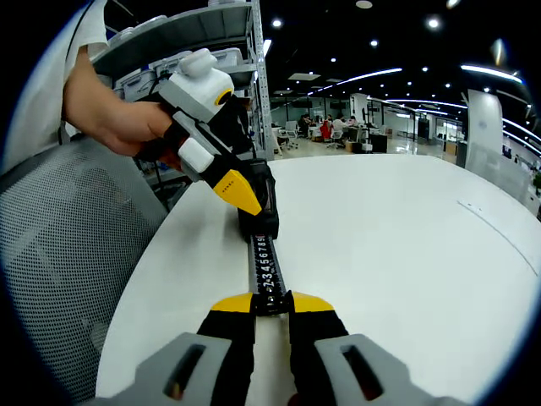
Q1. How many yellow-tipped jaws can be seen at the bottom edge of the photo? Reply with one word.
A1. Two

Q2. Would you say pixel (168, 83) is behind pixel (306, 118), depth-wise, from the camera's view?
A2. no

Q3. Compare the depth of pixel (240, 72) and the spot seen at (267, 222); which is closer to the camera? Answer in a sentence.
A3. The spot seen at (267, 222) sits closer.

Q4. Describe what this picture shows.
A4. Two hand-held grippers hold a black tape measure and its pulled-out tape over a white table, with shelves and a large office in the background.

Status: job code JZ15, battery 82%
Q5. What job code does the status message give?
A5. The job code is JZ15.

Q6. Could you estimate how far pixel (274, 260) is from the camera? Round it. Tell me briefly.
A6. Estimated at 16 cm.

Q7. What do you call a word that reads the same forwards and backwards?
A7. A word that reads the same both ways is called a palindrome.

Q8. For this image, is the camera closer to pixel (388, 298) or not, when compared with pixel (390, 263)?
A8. yes

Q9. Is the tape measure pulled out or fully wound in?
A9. The tape is pulled partly out of its housing.

